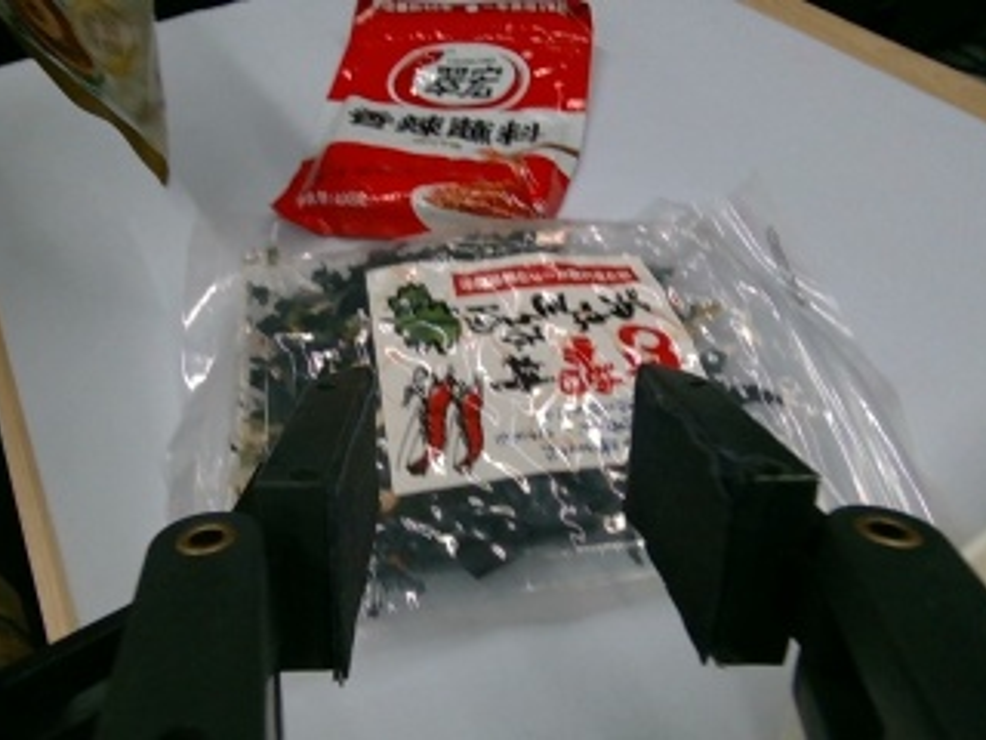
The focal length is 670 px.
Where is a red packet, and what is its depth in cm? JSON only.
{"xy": [457, 100], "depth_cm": 40.1}
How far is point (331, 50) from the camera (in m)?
0.450
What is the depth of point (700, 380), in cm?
9.3
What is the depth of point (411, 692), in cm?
20.7
